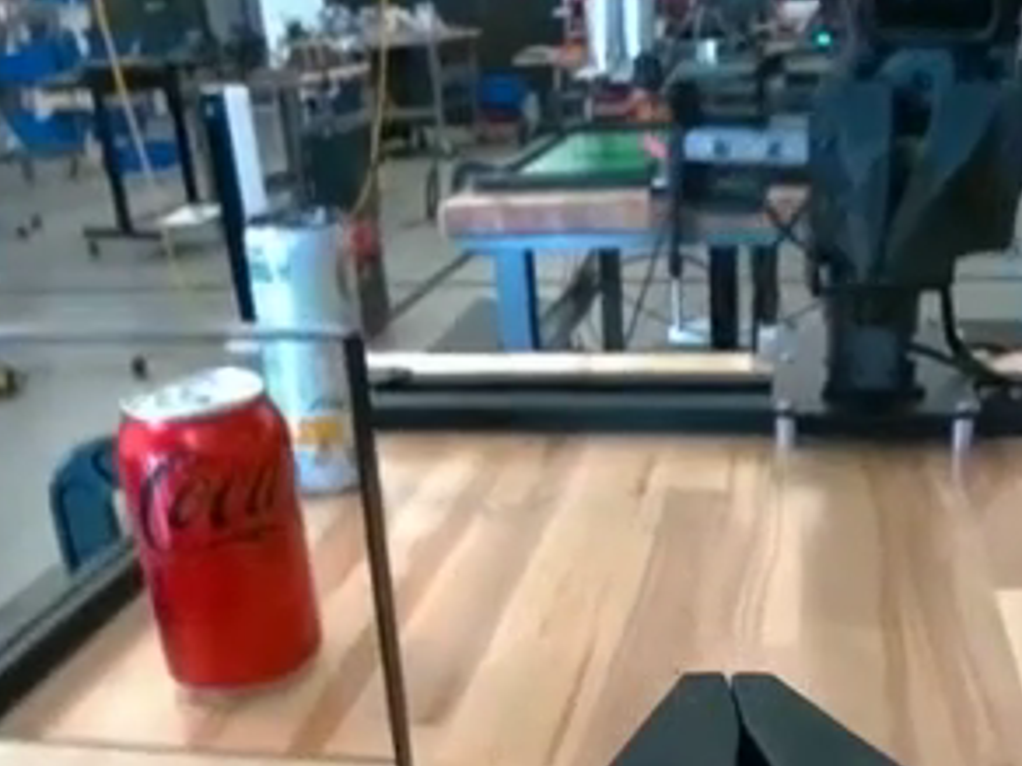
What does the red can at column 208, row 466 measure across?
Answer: 62 millimeters
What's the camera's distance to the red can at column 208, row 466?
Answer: 427 millimeters
